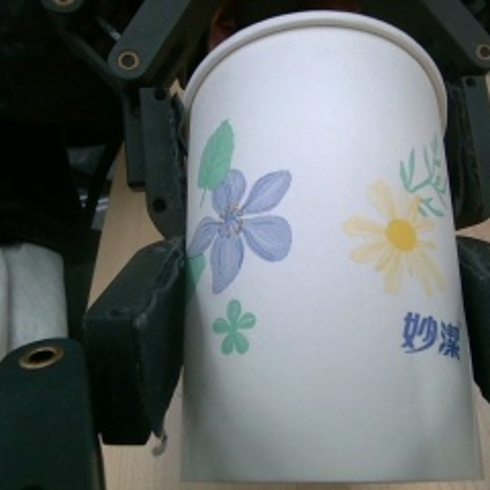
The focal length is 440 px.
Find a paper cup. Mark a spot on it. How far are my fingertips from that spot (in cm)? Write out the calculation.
Where the fingertips would meet: pixel (317, 278), depth ≈ 11.2 cm
Paper cup: pixel (329, 397), depth ≈ 6.4 cm
Forward = object depth − fingertip depth = 6.4 − 11.2 = -4.8 cm
Right of the fingertips ≈ -0.2 cm
Down from the fingertips ≈ 1.4 cm
Straight-line distance = √(forward² + right² + down²) = √((-4.8)² + (-0.2)² + 1.4²) = 5.0 cm
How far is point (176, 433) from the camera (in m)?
0.211
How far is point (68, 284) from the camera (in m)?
0.337
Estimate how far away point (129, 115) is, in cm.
11.9
